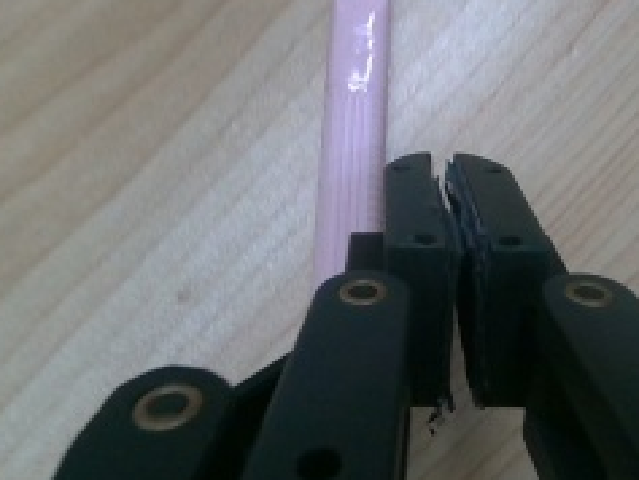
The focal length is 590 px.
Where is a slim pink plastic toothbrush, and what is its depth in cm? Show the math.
Pixel: (357, 93)
Edge pixels: (328, 85), (387, 88)
Span in the image = √((387 − 328)² + (88 − 85)²) = 59 px
Physical span ≈ 1.3 cm
Distance from the camera = focal length × physical span / span in the image = 590 × 1.3 / 59 = 13.0 cm
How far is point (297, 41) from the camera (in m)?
0.13
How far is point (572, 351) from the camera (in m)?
0.07
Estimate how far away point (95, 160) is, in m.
0.12
